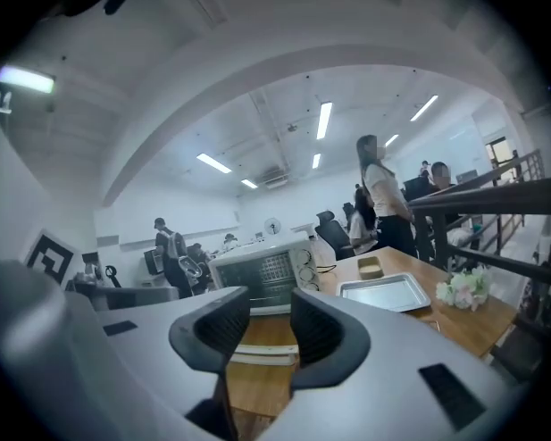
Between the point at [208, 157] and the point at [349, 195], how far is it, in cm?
492.7 centimetres.
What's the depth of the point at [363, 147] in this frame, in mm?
882 millimetres.
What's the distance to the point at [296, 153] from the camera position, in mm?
4432 millimetres.
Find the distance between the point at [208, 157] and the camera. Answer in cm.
248.8 centimetres.
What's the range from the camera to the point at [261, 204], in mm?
5668 millimetres.
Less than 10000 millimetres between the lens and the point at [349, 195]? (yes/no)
Yes.
